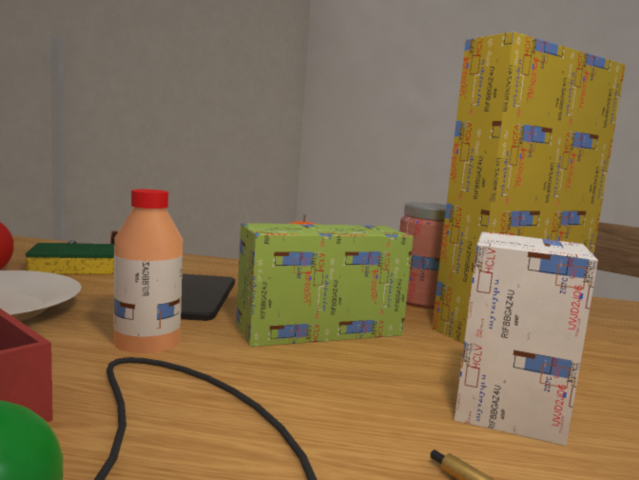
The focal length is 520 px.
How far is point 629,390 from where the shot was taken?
43.7 cm

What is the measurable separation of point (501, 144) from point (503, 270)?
0.181 meters

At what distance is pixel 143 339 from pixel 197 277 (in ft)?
0.737

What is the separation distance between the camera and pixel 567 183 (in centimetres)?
54.0

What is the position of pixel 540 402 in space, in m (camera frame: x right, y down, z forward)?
(0.148, 0.109, 0.343)

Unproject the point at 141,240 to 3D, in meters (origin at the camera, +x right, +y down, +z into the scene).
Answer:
(-0.145, 0.000, 0.429)

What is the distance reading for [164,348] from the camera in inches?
17.82

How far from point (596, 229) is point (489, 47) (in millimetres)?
254

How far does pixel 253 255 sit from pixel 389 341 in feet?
0.531

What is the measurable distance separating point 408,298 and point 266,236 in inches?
9.57

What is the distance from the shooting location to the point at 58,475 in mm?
226

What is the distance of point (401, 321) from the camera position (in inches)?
20.70

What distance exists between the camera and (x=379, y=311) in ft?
1.688

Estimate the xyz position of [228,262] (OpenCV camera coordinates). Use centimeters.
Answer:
(-13.8, 3.4, 79.4)

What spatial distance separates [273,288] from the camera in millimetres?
470

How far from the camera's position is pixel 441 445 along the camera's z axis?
0.334 metres

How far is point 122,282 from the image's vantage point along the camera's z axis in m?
0.437
